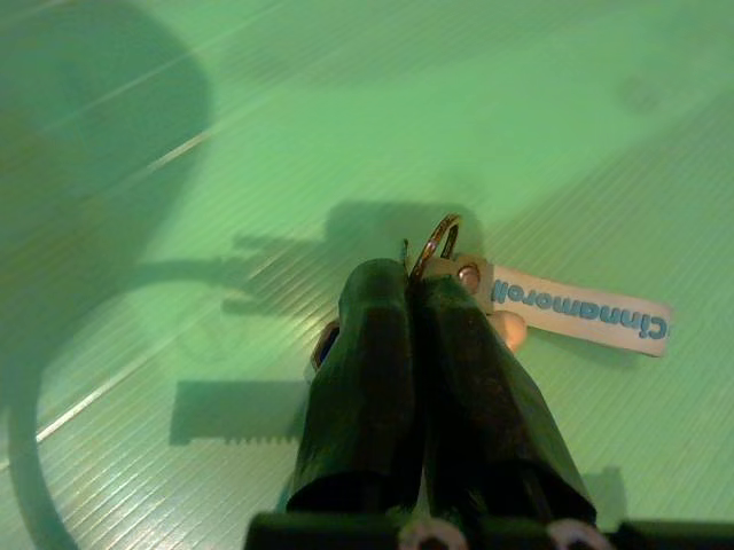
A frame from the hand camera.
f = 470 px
**Question:** Pixel (646, 210) — depth?
(A) 5.7 inches (B) 2.7 inches
**Answer:** (A) 5.7 inches

**Question:** Can you tell how far pixel (650, 68) is from the camera?
(A) 6.6 inches (B) 3.2 inches (C) 13.9 inches (D) 28.9 inches
**Answer:** (A) 6.6 inches

**Question:** How much farther away does pixel (489, 38) sit than pixel (29, 124)?
(A) 1.3 inches (B) 0.3 inches (C) 0.7 inches
**Answer:** (A) 1.3 inches

**Question:** Camera-to-pixel (601, 492) range?
(A) 2.5 inches (B) 0.8 inches (C) 4.3 inches (D) 1.4 inches
**Answer:** (C) 4.3 inches

**Question:** Estimate how far from the lens pixel (25, 313) is.
(A) 1.1 inches (B) 2.2 inches (C) 4.3 inches (D) 8.6 inches
**Answer:** (C) 4.3 inches

**Question:** please estimate depth for pixel (244, 518)
(A) 3.9 inches (B) 5.6 inches (C) 8.0 inches (D) 11.5 inches
**Answer:** (A) 3.9 inches

**Question:** Tell me how far it is between pixel (29, 124) and pixel (601, 492).
(A) 6.9 inches (B) 13.2 inches
**Answer:** (A) 6.9 inches

